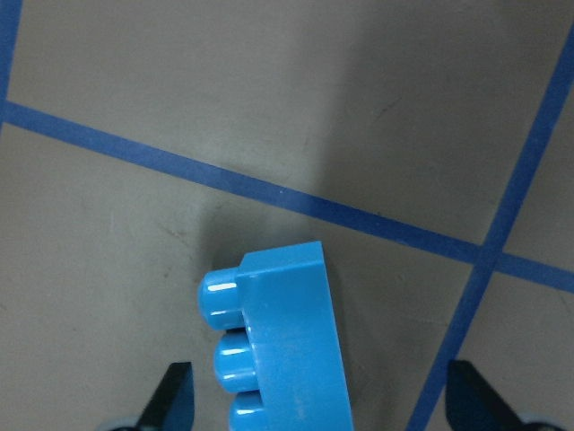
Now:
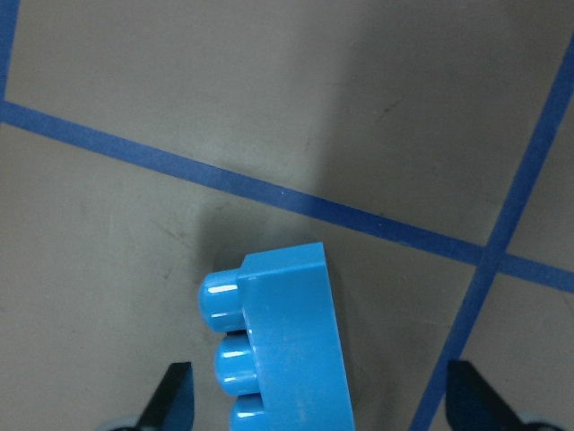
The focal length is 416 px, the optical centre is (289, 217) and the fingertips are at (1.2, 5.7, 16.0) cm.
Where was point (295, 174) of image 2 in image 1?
[294, 174]
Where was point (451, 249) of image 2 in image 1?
[448, 248]
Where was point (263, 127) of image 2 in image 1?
[262, 126]
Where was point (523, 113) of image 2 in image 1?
[519, 113]
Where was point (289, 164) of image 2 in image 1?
[288, 164]
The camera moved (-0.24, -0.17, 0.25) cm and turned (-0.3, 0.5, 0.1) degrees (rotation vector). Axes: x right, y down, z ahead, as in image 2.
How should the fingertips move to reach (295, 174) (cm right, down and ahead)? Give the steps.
Same point in image 1: (294, 174)
Lens distortion: small
With the camera's turn undone = (294, 174) rotated by (0.3, -0.5, -0.1) degrees = (290, 172)
Parallax in x = 290 - 295 = -5 px, too small to triangulate
Estimated depth ≈ 18.9 cm
Right of the camera = (x - centre x) * depth / focal length = (295 - 289) * 18.9 / 416 = 0.3 cm
Down from the camera = (y - centre y) * depth / focal length = (174 - 217) * 18.9 / 416 = -2.0 cm
From the fingertips = (right, down, depth) - fingertips = (0.3, -2.0, 18.9) - (1.2, 5.7, 16.0) = (-0.9, -7.7, 2.9) cm
Between the fingers? no
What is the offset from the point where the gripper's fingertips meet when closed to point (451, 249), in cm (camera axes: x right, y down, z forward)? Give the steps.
Same point in image 1: (448, 248)
Lens distortion: small
With the camera's turn undone = (448, 248) rotated by (0.3, -0.5, -0.1) degrees = (444, 245)
Parallax in x = 444 - 451 = -7 px, too small to triangulate
Estimated depth ≈ 19.5 cm
Right of the camera = (x - centre x) * depth / focal length = (451 - 289) * 19.5 / 416 = 7.6 cm
Down from the camera = (y - centre y) * depth / focal length = (249 - 217) * 19.5 / 416 = 1.5 cm
From the fingertips = (right, down, depth) - fingertips = (7.6, 1.5, 19.5) - (1.2, 5.7, 16.0) = (6.4, -4.2, 3.5) cm
Between the fingers? no
